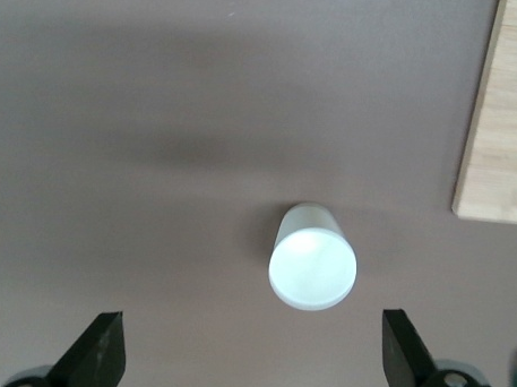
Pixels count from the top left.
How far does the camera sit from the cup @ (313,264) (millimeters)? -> about 375 mm
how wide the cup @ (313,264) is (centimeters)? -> about 7.2 cm
